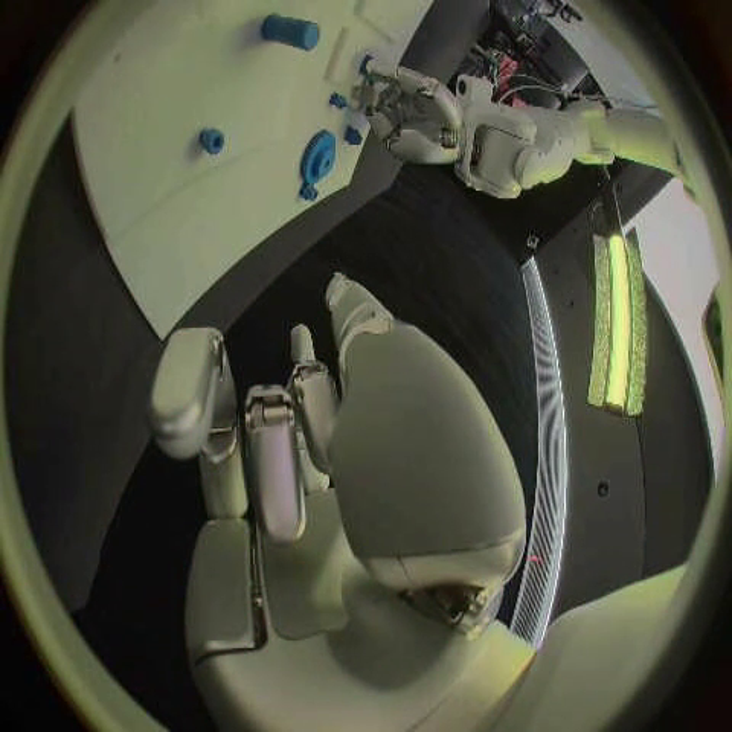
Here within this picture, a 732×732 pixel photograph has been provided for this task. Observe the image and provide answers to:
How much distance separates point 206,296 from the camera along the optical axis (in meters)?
0.201

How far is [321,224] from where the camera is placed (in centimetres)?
39.6

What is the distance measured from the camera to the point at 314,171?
216 mm

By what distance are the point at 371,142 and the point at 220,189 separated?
13.16 inches

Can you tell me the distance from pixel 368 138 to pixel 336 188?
10.1 cm

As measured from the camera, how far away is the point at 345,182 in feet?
1.149

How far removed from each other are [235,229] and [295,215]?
11.9cm

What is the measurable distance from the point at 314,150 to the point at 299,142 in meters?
0.023

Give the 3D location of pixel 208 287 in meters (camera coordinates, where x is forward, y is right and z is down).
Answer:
(0.188, -0.171, -0.071)

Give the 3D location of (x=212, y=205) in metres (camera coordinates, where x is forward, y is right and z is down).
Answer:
(0.130, -0.128, -0.112)

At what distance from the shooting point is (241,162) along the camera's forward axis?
0.127m

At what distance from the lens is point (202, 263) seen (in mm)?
160

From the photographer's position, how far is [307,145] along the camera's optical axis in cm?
18.7

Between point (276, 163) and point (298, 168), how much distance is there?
1.79 inches

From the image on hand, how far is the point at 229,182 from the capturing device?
0.131 metres

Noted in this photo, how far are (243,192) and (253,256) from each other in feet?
0.342

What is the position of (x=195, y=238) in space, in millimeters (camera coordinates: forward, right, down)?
(135, -147, -91)

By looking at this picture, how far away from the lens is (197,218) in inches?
4.86
